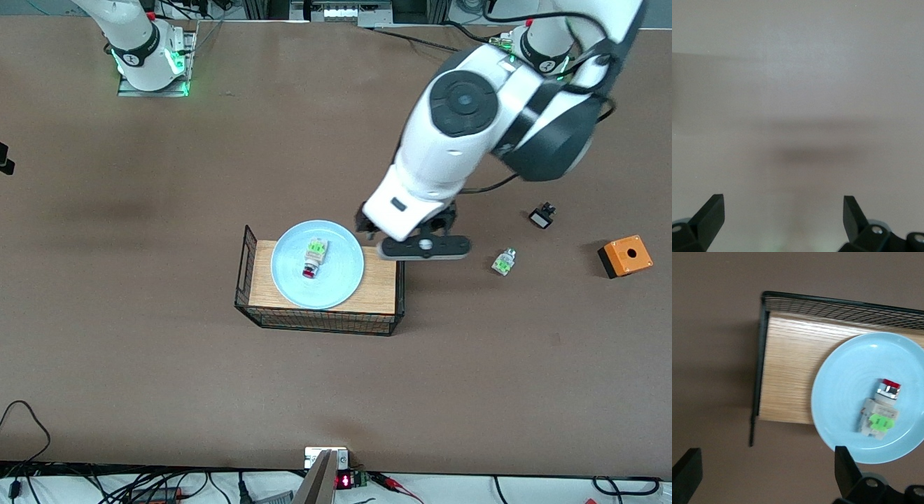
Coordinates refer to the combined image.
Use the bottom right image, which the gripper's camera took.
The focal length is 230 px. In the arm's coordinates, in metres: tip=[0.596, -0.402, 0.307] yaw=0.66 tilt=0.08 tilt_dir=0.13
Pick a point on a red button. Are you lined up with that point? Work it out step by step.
Red button: at (881, 414)
Going straight down, the gripper lands at: (769, 397)
Gap right in the image ≈ 0.153 m
Gap up in the image ≈ -0.024 m
Image right, in the arm's axes = (cos(yaw), sin(yaw)) = (cos(0.66), sin(0.66)) = (0.790, 0.613)
Image up, in the arm's axes = (-sin(yaw), cos(yaw)) = (-0.613, 0.790)
Move = gap right · image right + gap up · image up = 0.153 · (0.790, 0.613) + (-0.024) · (-0.613, 0.790) = (0.136, 0.075) m
Target = tip + move = (0.596, -0.402) + (0.136, 0.075) = (0.732, -0.327) m
Length of the move = √(0.136² + 0.075²) = 0.155 m
Lined up (within 0.02 m)? 0.155 ≥ 0.02, so no
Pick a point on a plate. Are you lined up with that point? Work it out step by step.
Plate: at (845, 400)
Going straight down, the gripper lands at: (769, 397)
Gap right in the image ≈ 0.109 m
Gap up in the image ≈ -0.008 m
Image right, in the arm's axes = (cos(yaw), sin(yaw)) = (cos(0.66), sin(0.66)) = (0.790, 0.613)
Image up, in the arm's axes = (-sin(yaw), cos(yaw)) = (-0.613, 0.790)
Move = gap right · image right + gap up · image up = 0.109 · (0.790, 0.613) + (-0.008) · (-0.613, 0.790) = (0.091, 0.060) m
Target = tip + move = (0.596, -0.402) + (0.091, 0.060) = (0.687, -0.342) m
Length of the move = √(0.091² + 0.060²) = 0.109 m
Lined up (within 0.02 m)? 0.109 ≥ 0.02, so no
